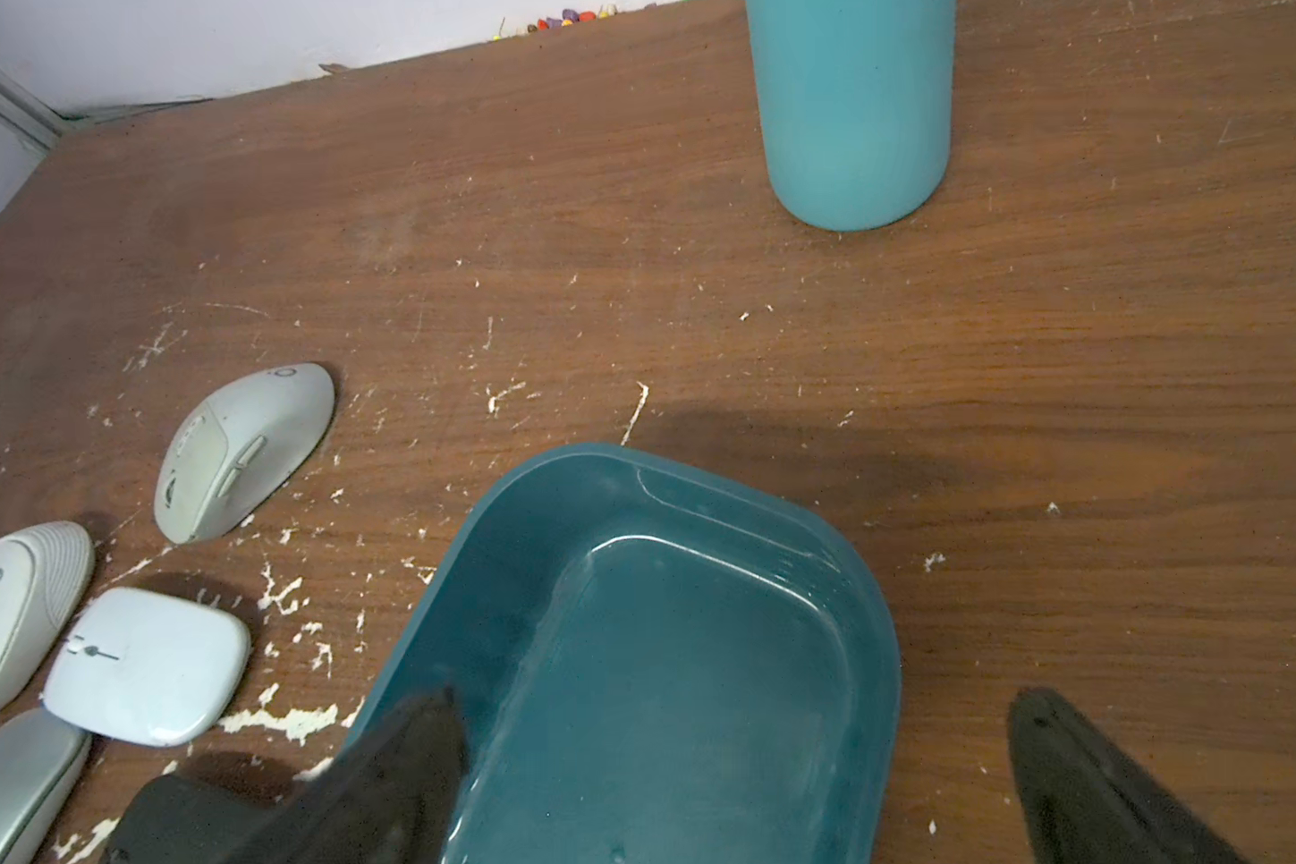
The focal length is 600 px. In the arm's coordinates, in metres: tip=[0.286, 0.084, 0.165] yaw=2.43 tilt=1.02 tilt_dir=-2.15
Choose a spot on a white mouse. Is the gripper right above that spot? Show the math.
White mouse: at (251, 433)
Going straight down, the gripper lands at: (814, 758)
Error right in the picture ≈ -0.284 m
Error up in the picture ≈ 0.138 m
Picture right, in the arm's axes = (cos(yaw), sin(yaw)) = (cos(2.43), sin(2.43)) = (-0.757, 0.653)
Picture up, in the arm's axes = (-sin(yaw), cos(yaw)) = (-0.653, -0.757)
Move = error right × picture right + error up × picture up = -0.284 × (-0.757, 0.653) + 0.138 × (-0.653, -0.757) = (0.125, -0.290) m
Goal = tip + move = (0.286, 0.084) + (0.125, -0.290) = (0.411, -0.206) m
Length of the move = √(0.125² + (-0.290)²) = 0.316 m
Lined up (within 0.02 m)? 0.316 ≥ 0.02, so no
